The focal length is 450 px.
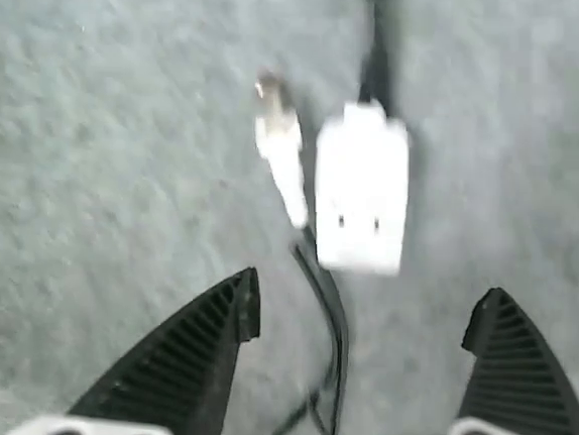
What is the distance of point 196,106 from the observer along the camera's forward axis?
16.3 cm

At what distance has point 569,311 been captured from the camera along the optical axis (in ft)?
0.631

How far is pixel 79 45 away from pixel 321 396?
18.3 centimetres

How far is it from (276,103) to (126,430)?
116 mm

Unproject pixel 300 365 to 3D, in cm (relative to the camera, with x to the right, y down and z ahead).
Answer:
(0.5, 7.0, 21.7)

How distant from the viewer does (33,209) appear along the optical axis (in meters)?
0.188

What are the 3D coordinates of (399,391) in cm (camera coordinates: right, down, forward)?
(5.3, 8.4, 22.0)

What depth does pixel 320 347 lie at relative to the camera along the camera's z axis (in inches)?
8.30

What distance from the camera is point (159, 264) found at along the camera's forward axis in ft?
0.643

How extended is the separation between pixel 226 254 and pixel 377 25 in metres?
0.105

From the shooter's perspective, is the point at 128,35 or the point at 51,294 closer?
the point at 128,35

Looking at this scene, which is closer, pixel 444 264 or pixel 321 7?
pixel 321 7

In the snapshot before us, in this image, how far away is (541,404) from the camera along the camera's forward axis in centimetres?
8.2

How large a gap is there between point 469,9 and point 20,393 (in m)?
0.269

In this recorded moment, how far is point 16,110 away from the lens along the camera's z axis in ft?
0.553

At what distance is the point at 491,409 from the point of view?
82 mm

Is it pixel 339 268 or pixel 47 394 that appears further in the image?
pixel 47 394
